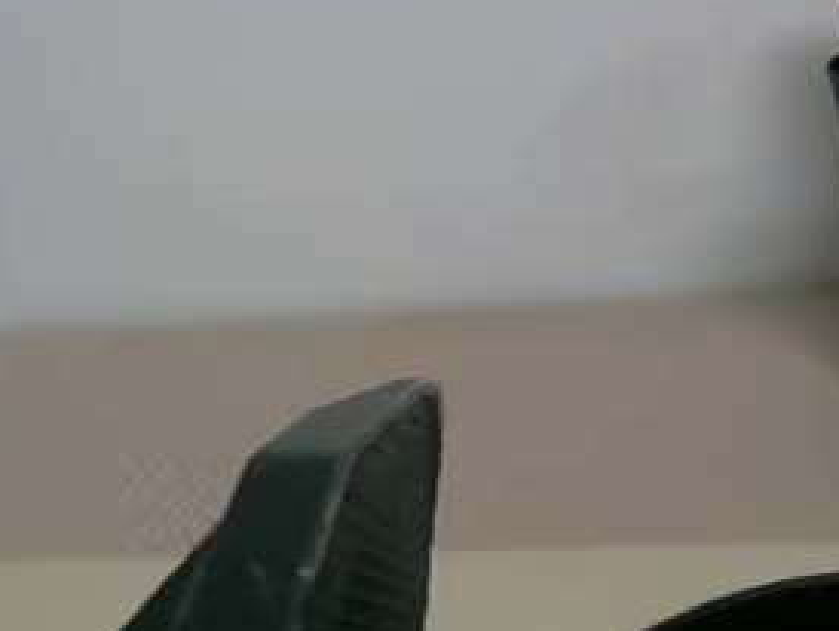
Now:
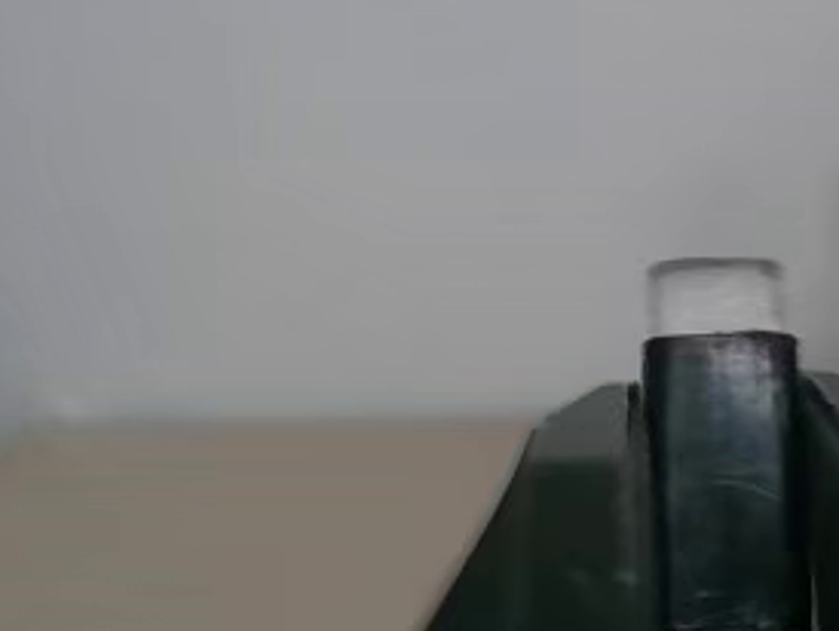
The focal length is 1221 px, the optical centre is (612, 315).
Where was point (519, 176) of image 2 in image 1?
[433, 60]
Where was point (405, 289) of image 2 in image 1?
[316, 180]
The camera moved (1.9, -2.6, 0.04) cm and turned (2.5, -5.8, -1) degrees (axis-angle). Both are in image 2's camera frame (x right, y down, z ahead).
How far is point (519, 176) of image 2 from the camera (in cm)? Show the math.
In image 1: (433, 60)
Lens distortion: small
Corrected for the turn = (433, 60) rotated by (-2.5, 5.8, 1) degrees = (563, 115)
Disparity in y = 115 - 176 = -61 px
Pixels from centre = 115 - 315 = -200 px
Depth = (focal length * move down - pixels from centre * move ahead) / disparity = (1221 * (-2.6) - (-200) * 0.04) / (-61) = (-3174.6 - (-8)) / (-61) = -3166.6 / (-61) = 51.9 cm
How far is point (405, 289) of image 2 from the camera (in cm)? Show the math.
In image 1: (316, 180)
Lens distortion: small
Corrected for the turn = (316, 180) rotated by (-2.5, 5.8, 1) degrees = (447, 232)
Disparity in y = 232 - 289 = -57 px
Pixels from centre = 232 - 315 = -83 px
Depth = (focal length * move down - pixels from centre * move ahead) / disparity = (1221 * (-2.6) - (-83) * 0.04) / (-57) = (-3174.6 - (-3.32)) / (-57) = -3171.28 / (-57) = 55.6 cm
